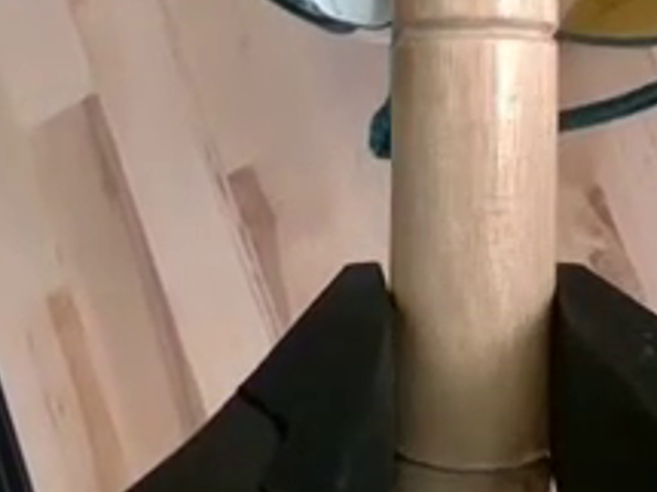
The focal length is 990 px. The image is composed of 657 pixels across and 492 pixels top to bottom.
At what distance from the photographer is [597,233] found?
335 millimetres

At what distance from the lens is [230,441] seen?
0.069 m

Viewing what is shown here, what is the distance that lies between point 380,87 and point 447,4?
283 mm

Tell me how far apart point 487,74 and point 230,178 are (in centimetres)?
31.4

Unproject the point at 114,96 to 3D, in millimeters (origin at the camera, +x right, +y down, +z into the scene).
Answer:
(-89, -64, 417)

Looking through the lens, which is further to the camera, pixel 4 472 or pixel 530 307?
pixel 4 472

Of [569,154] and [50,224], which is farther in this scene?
[50,224]

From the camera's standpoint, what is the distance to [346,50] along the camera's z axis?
370 mm

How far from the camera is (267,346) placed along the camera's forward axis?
393mm

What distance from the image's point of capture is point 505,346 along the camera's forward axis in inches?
3.62

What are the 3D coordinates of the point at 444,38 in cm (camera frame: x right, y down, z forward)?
(1.0, -1.9, 8.6)

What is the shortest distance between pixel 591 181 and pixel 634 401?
0.894 ft

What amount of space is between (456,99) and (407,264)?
1.6 centimetres

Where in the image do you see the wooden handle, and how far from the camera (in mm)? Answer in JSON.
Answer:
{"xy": [478, 242], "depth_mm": 89}

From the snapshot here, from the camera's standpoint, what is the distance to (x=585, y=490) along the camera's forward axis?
85 millimetres

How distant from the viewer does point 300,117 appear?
1.246ft

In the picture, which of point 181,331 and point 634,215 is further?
point 181,331

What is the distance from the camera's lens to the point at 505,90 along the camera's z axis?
0.086 meters
